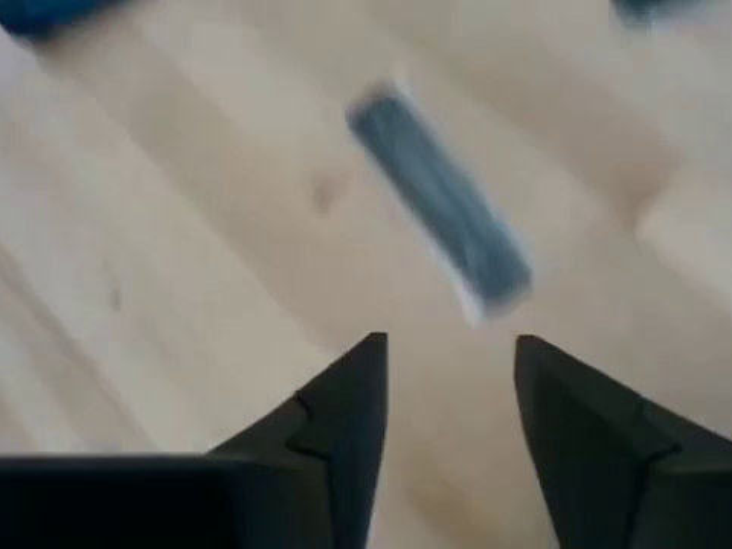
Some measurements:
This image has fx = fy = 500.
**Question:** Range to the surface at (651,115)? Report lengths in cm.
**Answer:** 22

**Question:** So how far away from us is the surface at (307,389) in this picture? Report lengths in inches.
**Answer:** 3

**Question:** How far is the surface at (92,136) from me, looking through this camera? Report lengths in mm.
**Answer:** 301

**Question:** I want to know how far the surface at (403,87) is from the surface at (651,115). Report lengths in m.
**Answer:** 0.12

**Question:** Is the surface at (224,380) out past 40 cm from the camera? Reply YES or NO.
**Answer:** NO

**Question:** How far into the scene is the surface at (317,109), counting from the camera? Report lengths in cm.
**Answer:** 27

